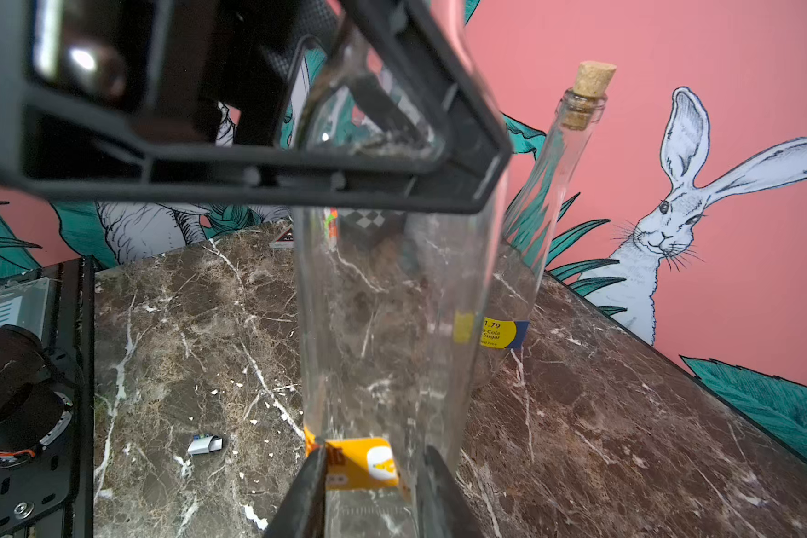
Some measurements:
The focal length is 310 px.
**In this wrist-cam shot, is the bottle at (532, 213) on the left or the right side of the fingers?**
right

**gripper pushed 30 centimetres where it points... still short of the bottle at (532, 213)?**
no

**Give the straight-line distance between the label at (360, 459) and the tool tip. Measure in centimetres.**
The fingertips are 1.1 centimetres from the label at (360, 459).

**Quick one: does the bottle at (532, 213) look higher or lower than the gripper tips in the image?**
In the image, the bottle at (532, 213) appears higher than the gripper tips.

